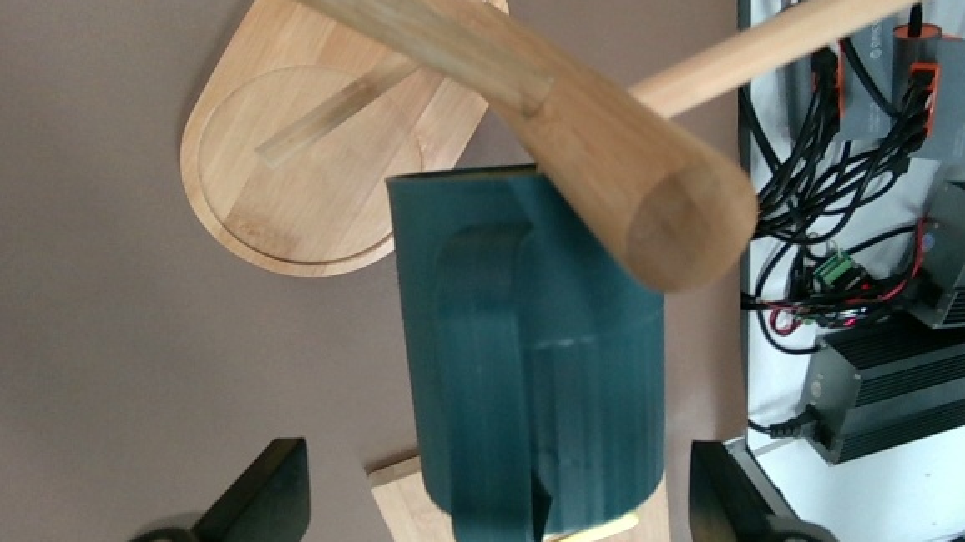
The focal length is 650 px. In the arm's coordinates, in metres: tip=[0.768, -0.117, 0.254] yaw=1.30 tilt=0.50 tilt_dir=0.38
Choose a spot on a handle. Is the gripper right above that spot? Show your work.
Handle: at (498, 501)
Where the gripper would land: (498, 476)
Offset right in the picture ≈ -0.004 m
Offset up in the picture ≈ 0.008 m, after correcting for the viewing angle (in raw pixels, the point is below the landing spot)
Picture right, in the arm's axes = (cos(yaw), sin(yaw)) = (cos(1.30), sin(1.30)) = (0.267, 0.964)
Picture up, in the arm's axes = (-sin(yaw), cos(yaw)) = (-0.964, 0.267)
Move = offset right × picture right + offset up × picture up = -0.004 × (0.267, 0.964) + 0.008 × (-0.964, 0.267) = (-0.009, -0.002) m
Target = tip + move = (0.768, -0.117) + (-0.009, -0.002) = (0.759, -0.119) m
Length of the move = √((-0.009)² + (-0.002)²) = 0.009 m
Lined up (within 0.02 m)? 0.009 < 0.02, so yes
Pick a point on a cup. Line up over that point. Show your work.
Cup: at (531, 334)
Where the gripper would land: (498, 476)
Offset right in the picture ≈ 0.010 m
Offset up in the picture ≈ 0.041 m
Picture right, in the arm's axes = (cos(yaw), sin(yaw)) = (cos(1.30), sin(1.30)) = (0.267, 0.964)
Picture up, in the arm's axes = (-sin(yaw), cos(yaw)) = (-0.964, 0.267)
Move = offset right × picture right + offset up × picture up = 0.010 × (0.267, 0.964) + 0.041 × (-0.964, 0.267) = (-0.037, 0.021) m
Target = tip + move = (0.768, -0.117) + (-0.037, 0.021) = (0.731, -0.096) m
Length of the move = √((-0.037)² + 0.021²) = 0.043 m
Lined up before the move (within 0.02 m)? 0.043 ≥ 0.02, so no
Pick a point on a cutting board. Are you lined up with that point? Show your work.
Cutting board: at (421, 529)
Where the gripper would land: (498, 476)
Offset right in the picture ≈ -0.012 m
Offset up in the picture ≈ -0.322 m
Picture right, in the arm's axes = (cos(yaw), sin(yaw)) = (cos(1.30), sin(1.30)) = (0.267, 0.964)
Picture up, in the arm's axes = (-sin(yaw), cos(yaw)) = (-0.964, 0.267)
Move = offset right × picture right + offset up × picture up = -0.012 × (0.267, 0.964) + (-0.322) × (-0.964, 0.267) = (0.307, -0.098) m
Target = tip + move = (0.768, -0.117) + (0.307, -0.098) = (1.075, -0.215) m
Length of the move = √(0.307² + (-0.098)²) = 0.322 m
Lined up (within 0.02 m)? 0.322 ≥ 0.02, so no
